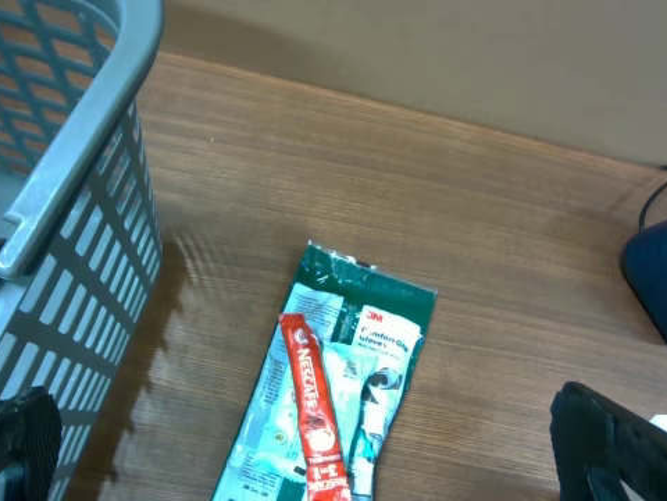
Which object, the point at (x=637, y=459) or the point at (x=135, y=457), has more distance to the camera?
(a) the point at (x=135, y=457)
(b) the point at (x=637, y=459)
(a)
Find the distance between the point at (x=535, y=443) and the point at (x=588, y=159).
(a) 20.0cm
(b) 34.7cm
(b)
Is the point at (x=535, y=443) at a shallower depth than the point at (x=588, y=159)?
(a) Yes
(b) No
(a)
How far does the camera sit from the point at (x=145, y=340)?
(a) 11.2cm
(b) 21.4cm
(c) 40.7cm
(d) 77.6cm
(c)
Range to the point at (x=138, y=443)?
(a) 18.8cm
(b) 37.4cm
(b)
How far does the point at (x=36, y=247) lie from the point of view of this shot?
(a) 8.8cm
(b) 5.2cm
(c) 15.0cm
(d) 3.0cm
(c)
How far apart are the point at (x=145, y=340) and the point at (x=36, y=247) in real space, point to point?
(a) 28.0cm
(b) 13.5cm
(a)
